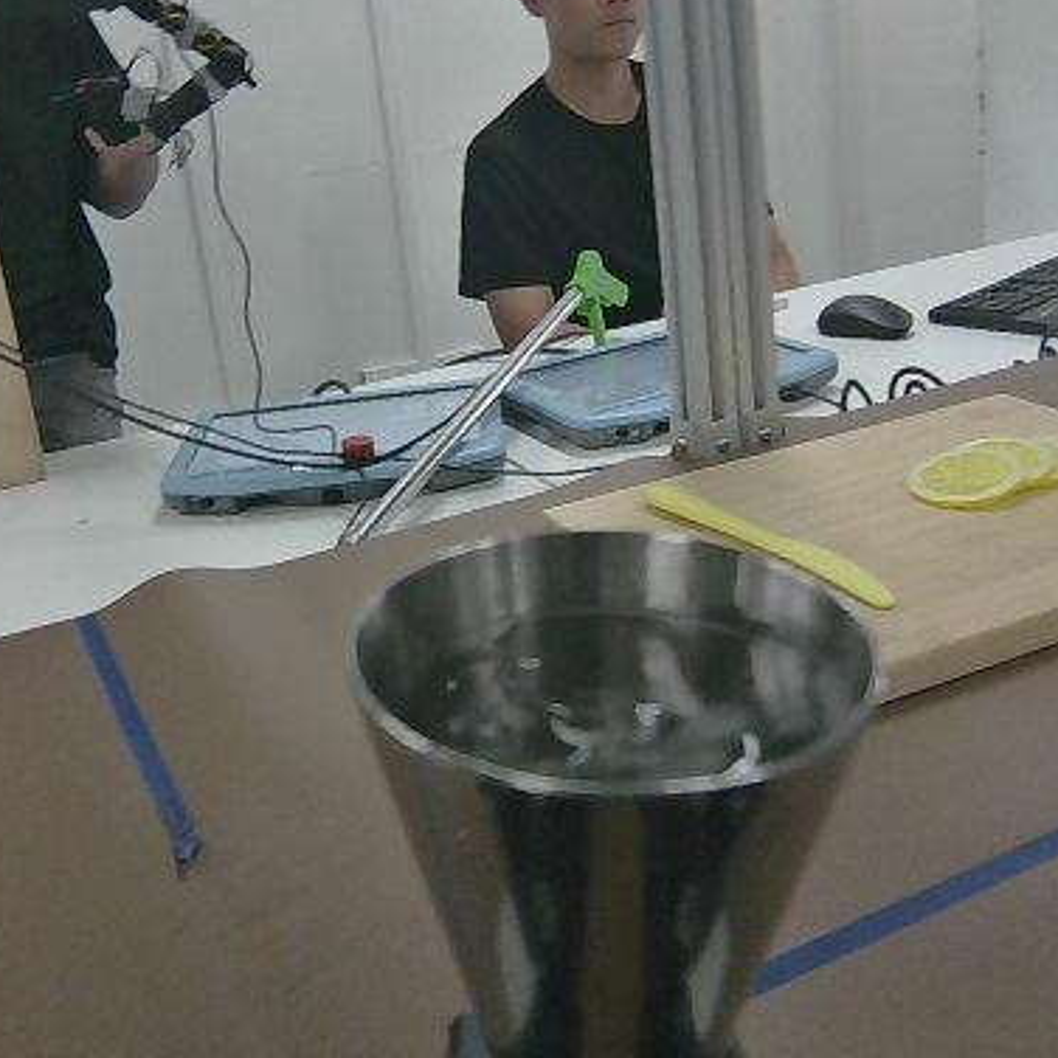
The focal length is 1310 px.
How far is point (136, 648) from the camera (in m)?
0.64
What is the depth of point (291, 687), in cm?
58.3
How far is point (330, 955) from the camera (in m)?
0.41
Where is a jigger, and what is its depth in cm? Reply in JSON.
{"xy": [614, 718], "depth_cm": 13.9}
